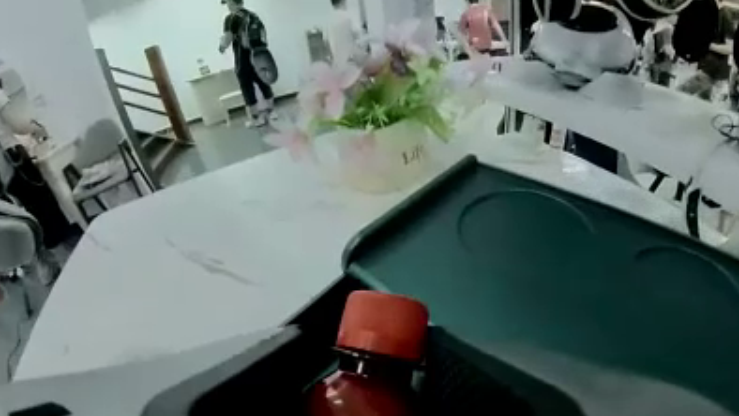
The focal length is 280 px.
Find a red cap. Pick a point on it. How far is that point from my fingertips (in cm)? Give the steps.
Where the fingertips would meet: at (346, 327), depth ≈ 10.7 cm
Red cap: at (381, 325), depth ≈ 8.8 cm
Ahead = object depth − fingertip depth = 8.8 − 10.7 = -1.9 cm
Right of the fingertips ≈ 1.3 cm
Down from the fingertips ≈ -1.0 cm
Distance = √(ahead² + right² + down²) = √((-1.9)² + 1.3² + (-1.0)²) = 2.5 cm
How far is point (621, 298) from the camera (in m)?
0.108
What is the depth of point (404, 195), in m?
0.333
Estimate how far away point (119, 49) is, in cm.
324.2
